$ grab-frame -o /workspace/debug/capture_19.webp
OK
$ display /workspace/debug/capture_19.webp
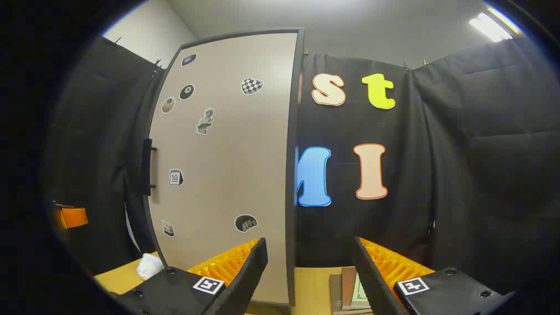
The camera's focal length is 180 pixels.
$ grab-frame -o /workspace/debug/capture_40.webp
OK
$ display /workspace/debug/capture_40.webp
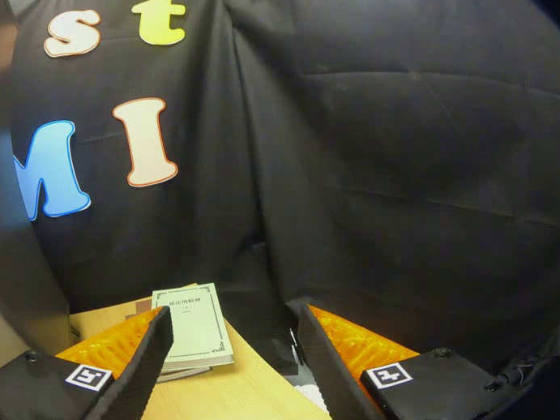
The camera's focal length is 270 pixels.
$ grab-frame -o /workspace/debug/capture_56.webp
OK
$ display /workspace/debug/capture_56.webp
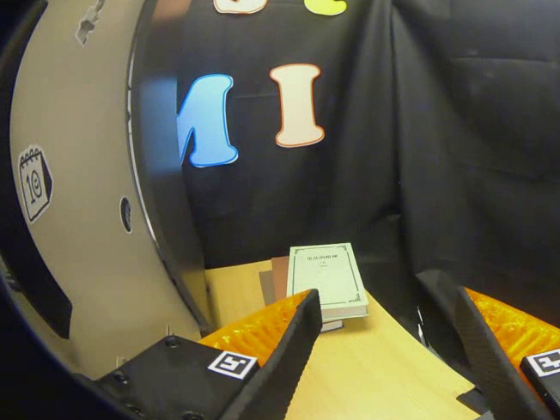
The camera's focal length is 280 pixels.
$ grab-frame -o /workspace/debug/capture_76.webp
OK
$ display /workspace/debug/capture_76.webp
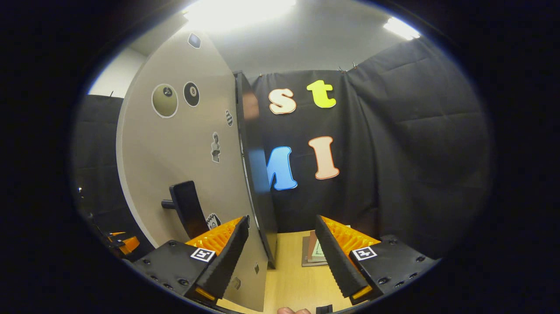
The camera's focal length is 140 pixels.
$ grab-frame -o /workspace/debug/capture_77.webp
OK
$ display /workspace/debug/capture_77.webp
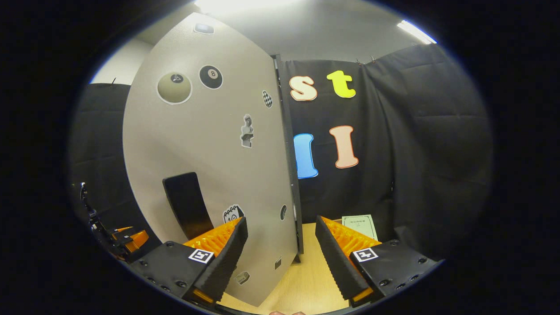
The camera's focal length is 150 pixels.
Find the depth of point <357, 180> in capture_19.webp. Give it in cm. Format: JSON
{"result_cm": 90}
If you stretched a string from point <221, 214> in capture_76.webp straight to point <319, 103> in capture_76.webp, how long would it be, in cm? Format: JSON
{"result_cm": 98}
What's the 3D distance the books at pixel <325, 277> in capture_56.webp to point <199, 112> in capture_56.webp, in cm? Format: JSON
{"result_cm": 61}
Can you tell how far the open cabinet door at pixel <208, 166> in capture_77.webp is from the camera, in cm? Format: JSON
{"result_cm": 16}
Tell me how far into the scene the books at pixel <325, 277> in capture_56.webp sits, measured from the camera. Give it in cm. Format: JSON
{"result_cm": 57}
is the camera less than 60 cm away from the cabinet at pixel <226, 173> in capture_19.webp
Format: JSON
{"result": true}
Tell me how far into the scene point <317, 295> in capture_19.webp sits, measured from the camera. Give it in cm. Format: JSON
{"result_cm": 42}
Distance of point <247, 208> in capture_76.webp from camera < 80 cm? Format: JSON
{"result": true}
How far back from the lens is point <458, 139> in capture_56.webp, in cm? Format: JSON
{"result_cm": 64}
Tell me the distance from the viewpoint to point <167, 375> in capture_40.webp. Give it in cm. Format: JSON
{"result_cm": 39}
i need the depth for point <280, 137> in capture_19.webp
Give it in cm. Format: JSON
{"result_cm": 32}
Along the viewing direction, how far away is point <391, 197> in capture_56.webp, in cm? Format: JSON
{"result_cm": 87}
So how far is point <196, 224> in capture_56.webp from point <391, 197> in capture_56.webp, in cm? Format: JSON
{"result_cm": 65}
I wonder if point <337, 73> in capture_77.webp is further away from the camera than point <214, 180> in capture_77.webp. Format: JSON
{"result": true}
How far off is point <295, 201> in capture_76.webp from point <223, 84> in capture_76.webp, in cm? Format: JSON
{"result_cm": 82}
